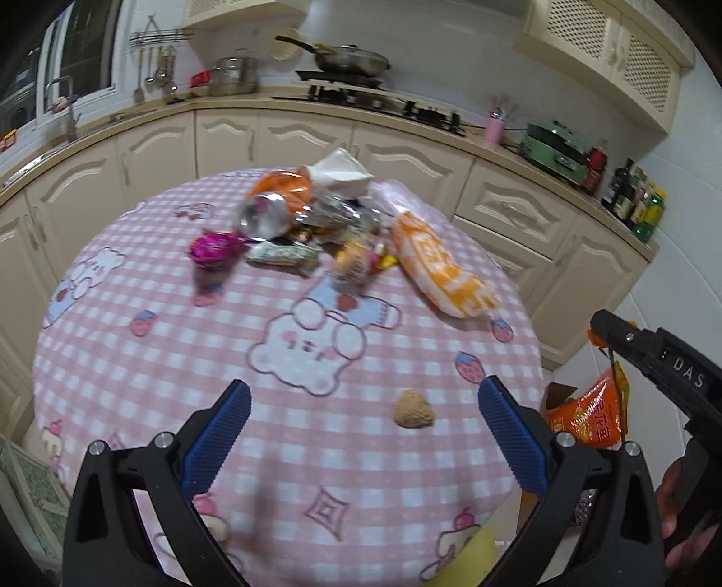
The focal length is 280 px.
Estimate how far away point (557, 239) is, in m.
0.778
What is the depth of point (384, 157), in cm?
83.5
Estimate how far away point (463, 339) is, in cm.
23.4
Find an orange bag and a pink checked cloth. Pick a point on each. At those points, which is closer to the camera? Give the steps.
Orange bag: pixel (455, 290), depth ≈ 23.1 cm
Pink checked cloth: pixel (324, 492), depth ≈ 13.1 cm
Compare the depths: 13.1 < 23.1
Closer: pink checked cloth
